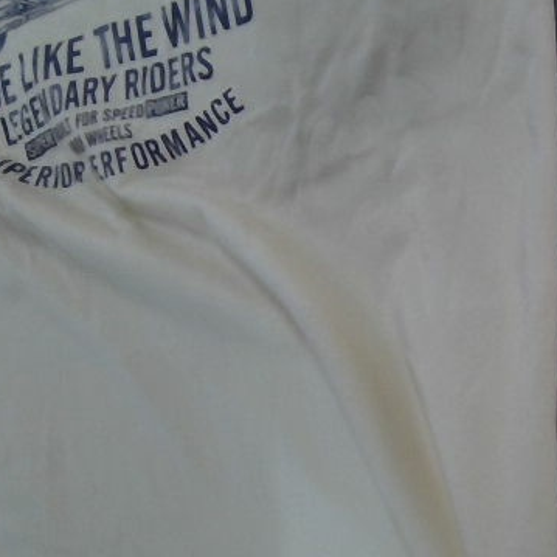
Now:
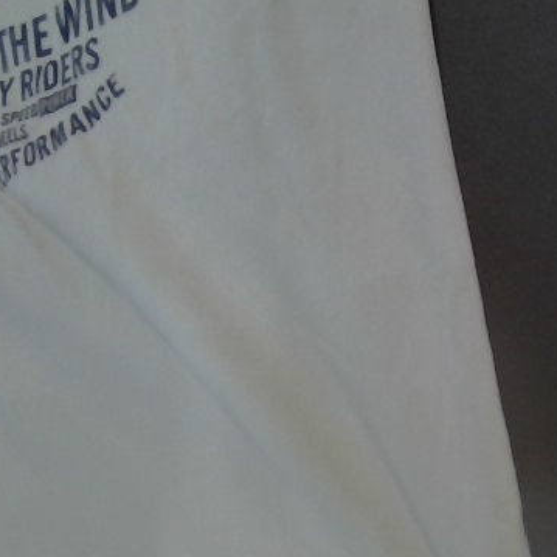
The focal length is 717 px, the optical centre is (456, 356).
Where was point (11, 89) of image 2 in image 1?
[114, 86]
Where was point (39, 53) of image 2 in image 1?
[144, 53]
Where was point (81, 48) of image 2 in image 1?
[192, 56]
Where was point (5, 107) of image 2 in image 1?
[107, 103]
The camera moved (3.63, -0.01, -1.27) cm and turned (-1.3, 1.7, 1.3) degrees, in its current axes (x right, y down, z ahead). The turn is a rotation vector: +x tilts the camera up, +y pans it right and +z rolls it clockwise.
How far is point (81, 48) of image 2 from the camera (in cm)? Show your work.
In image 1: (192, 56)
Lens distortion: small
With the camera's turn undone = (192, 56) rotated by (1.3, -1.7, -1.3) degrees = (158, 40)
Disparity in x = 158 - 81 = 77 px
Pixels from centre = 158 - 456 = -298 px
Depth = (focal length * move right - pixels from centre * move ahead) / disparity = (717 * 3.63 - (-298) * (-1.27)) / 77 = (2602.71 - 378.46) / 77 = 2224.25 / 77 = 28.9 cm
